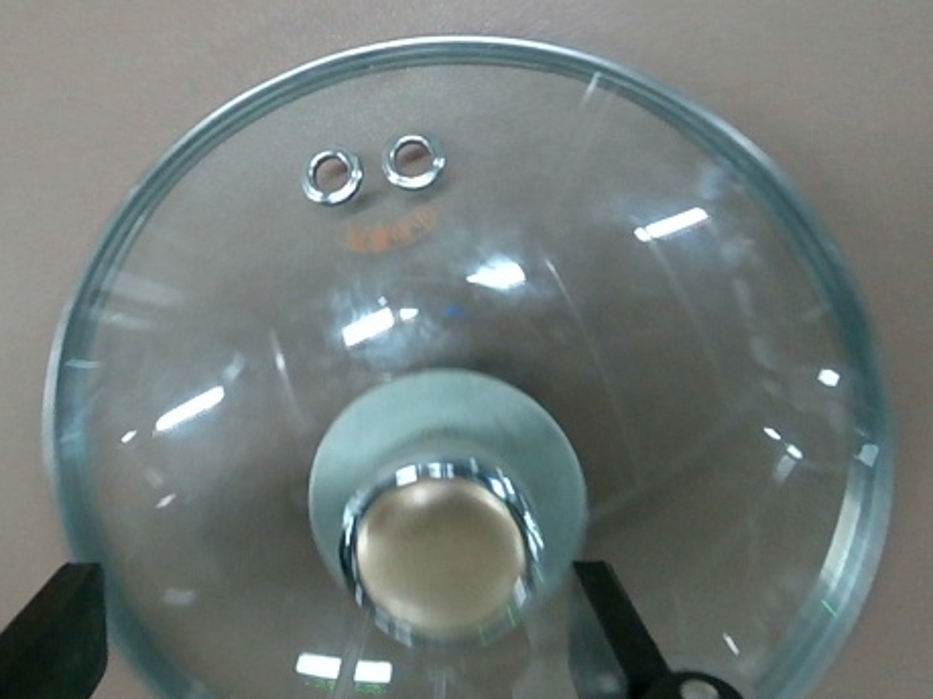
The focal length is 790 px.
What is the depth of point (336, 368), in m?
0.23
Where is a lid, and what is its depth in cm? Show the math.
Location: (460, 315)
Edge pixels: (58, 488), (863, 317)
Span in pixels = √((863 − 58)² + (488 − 317)²) = 823 px
Real span ≈ 23.8 cm
Depth = focal length × real span ÷ span in pixels = 790 × 23.8 ÷ 823 = 22.8 cm
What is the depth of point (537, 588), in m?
0.17
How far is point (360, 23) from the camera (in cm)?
21.5
